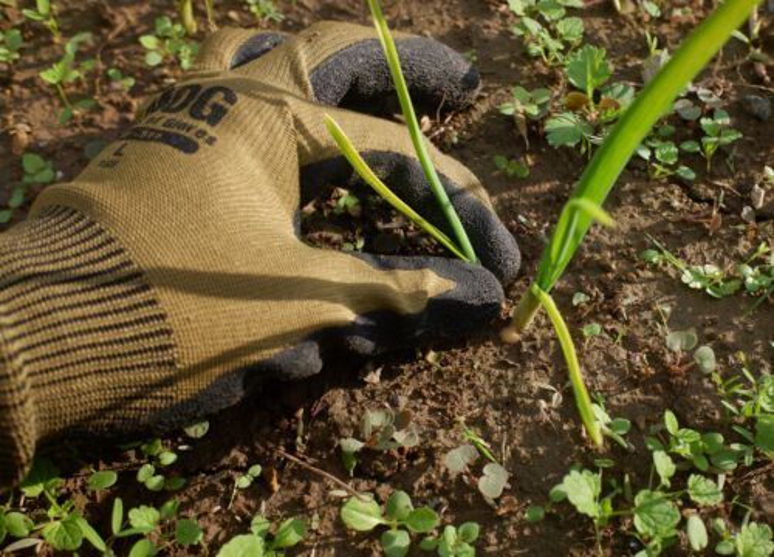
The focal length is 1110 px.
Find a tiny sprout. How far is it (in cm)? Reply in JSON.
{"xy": [380, 433], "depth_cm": 41.3}
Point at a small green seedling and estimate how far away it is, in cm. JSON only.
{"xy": [585, 104], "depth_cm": 48.6}
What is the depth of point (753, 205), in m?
0.471
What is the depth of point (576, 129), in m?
0.469
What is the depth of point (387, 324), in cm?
40.8
